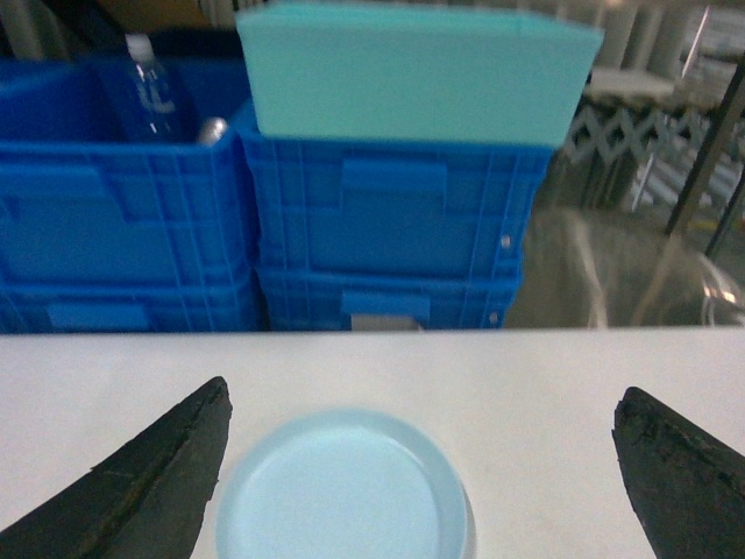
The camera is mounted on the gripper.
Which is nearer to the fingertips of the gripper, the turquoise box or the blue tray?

The blue tray.

